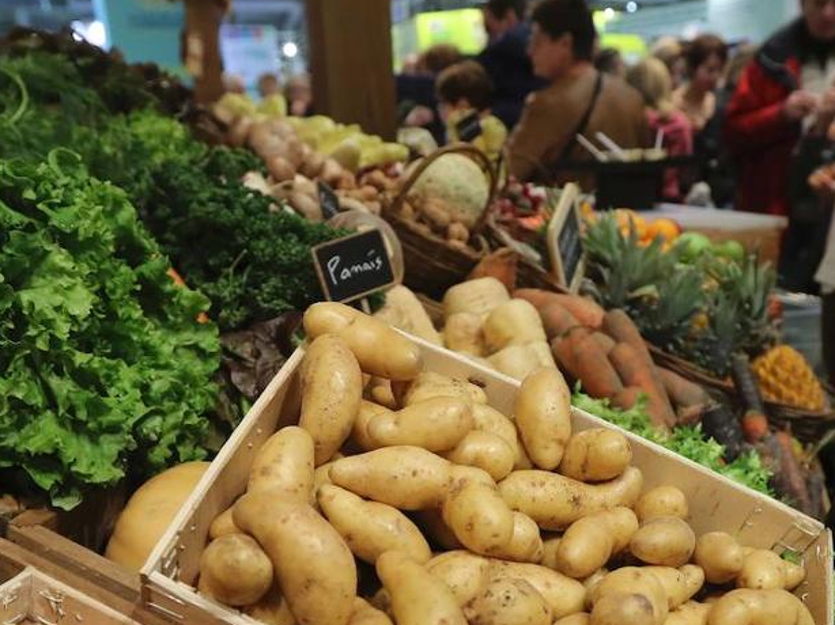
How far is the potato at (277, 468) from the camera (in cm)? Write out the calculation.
Edges: (295, 425), (295, 495)
Actual size: about 3.3 cm
Size in the image = 495 - 425 = 70 px
Focal length: about 940 px
Distance from the camera = focal length * actual size / size in the image = 940 * 3.3 / 70 = 44.3 cm
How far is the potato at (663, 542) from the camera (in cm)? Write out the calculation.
Edges: (630, 543), (696, 543)
Actual size: about 3.2 cm
Size in the image = 696 - 630 = 66 px
Distance from the camera = focal length * actual size / size in the image = 940 * 3.2 / 66 = 45.6 cm
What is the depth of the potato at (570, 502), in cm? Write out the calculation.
Edges: (498, 490), (642, 486)
Actual size: about 7.3 cm
Size in the image = sqrt((642 - 498)^2 + (490 - 486)^2) = 144 px
Distance from the camera = focal length * actual size / size in the image = 940 * 7.3 / 144 = 47.7 cm
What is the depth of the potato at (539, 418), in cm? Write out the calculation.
Edges: (540, 366), (549, 470)
Actual size: about 5.6 cm
Size in the image = sqrt((549 - 540)^2 + (470 - 366)^2) = 104 px
Distance from the camera = focal length * actual size / size in the image = 940 * 5.6 / 104 = 50.6 cm
